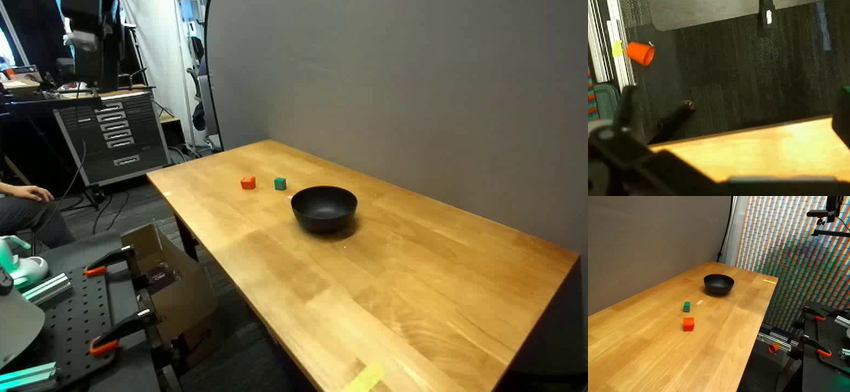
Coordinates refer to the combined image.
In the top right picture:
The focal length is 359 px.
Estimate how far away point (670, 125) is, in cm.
133.3
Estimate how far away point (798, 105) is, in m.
1.336
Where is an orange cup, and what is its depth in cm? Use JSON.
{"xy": [640, 54], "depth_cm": 139.2}
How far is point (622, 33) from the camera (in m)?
1.412
